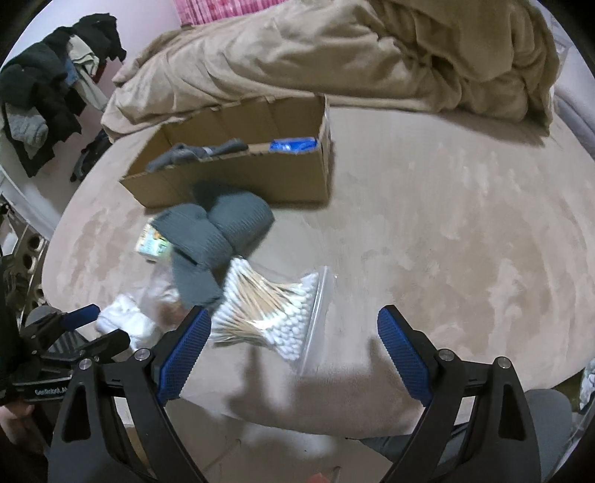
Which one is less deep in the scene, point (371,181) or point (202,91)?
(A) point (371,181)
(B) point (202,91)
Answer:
A
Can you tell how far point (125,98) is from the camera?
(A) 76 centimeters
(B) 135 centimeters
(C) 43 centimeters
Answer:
C
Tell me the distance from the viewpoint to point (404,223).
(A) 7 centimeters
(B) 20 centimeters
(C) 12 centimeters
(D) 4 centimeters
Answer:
B
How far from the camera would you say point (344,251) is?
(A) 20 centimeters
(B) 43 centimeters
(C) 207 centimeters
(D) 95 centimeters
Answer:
A
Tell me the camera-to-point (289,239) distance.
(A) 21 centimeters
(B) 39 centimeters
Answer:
A
